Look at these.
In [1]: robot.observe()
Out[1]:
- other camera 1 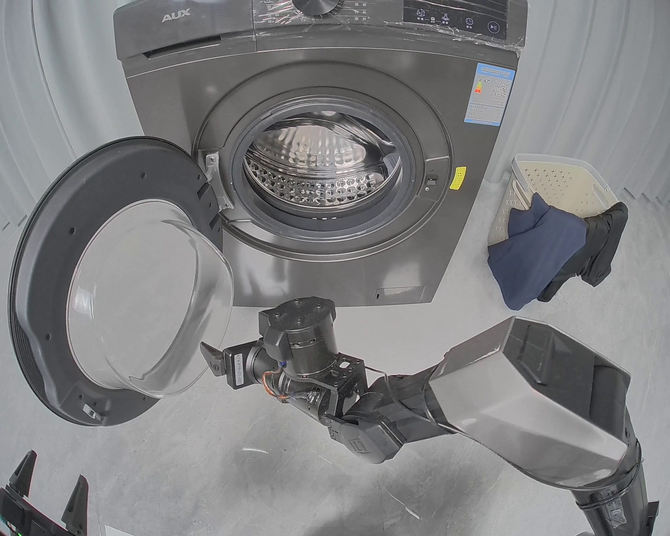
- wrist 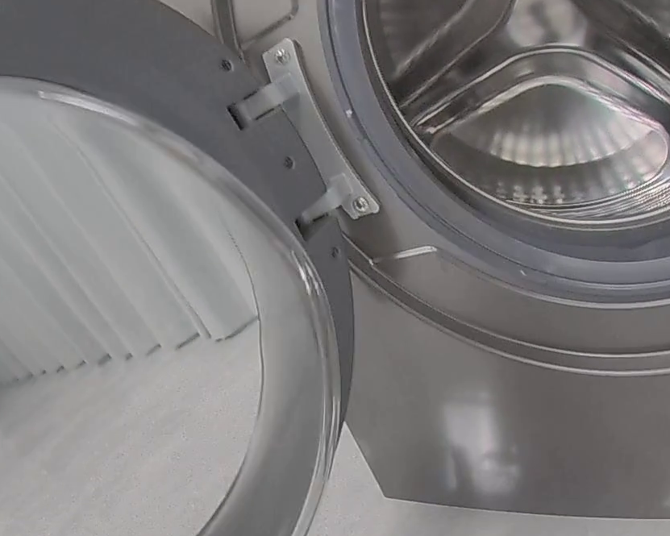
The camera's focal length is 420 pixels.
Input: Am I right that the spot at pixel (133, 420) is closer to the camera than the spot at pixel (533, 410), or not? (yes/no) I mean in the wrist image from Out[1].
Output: no
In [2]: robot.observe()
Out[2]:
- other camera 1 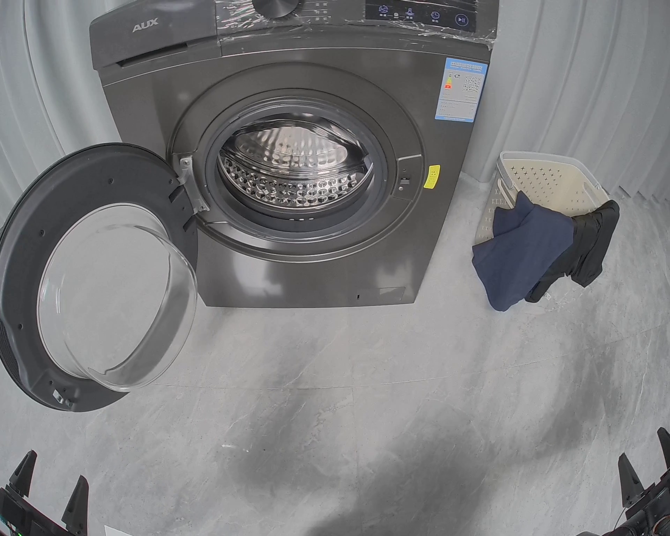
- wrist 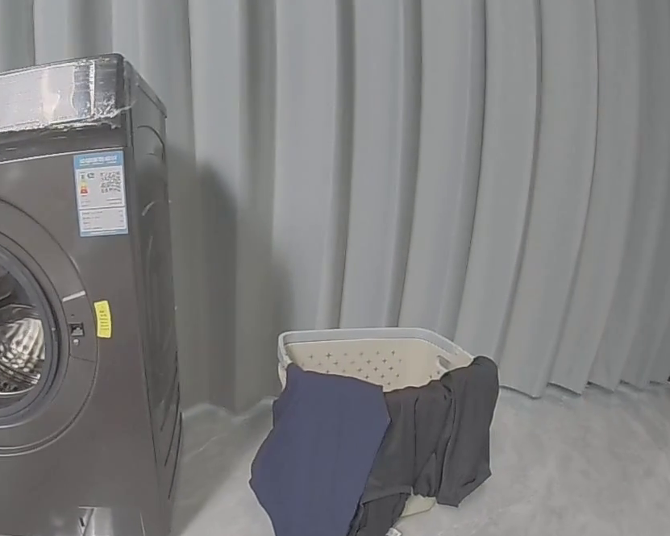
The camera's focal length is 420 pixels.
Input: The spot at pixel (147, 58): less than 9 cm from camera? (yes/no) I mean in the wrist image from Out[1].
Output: no
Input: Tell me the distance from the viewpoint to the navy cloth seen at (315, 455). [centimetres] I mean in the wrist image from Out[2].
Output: 65.3 cm
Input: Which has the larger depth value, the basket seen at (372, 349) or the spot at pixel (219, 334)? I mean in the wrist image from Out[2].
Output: the spot at pixel (219, 334)
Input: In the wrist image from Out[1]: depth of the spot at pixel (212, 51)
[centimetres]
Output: 23.4 cm
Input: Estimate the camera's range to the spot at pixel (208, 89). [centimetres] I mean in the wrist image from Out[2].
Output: 103.1 cm
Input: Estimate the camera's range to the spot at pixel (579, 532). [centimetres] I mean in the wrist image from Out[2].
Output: 81.7 cm
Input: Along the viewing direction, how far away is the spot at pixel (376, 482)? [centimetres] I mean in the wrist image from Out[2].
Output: 69.5 cm
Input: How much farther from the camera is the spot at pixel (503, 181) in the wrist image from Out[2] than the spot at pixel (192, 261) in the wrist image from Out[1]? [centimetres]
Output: 20.7 cm
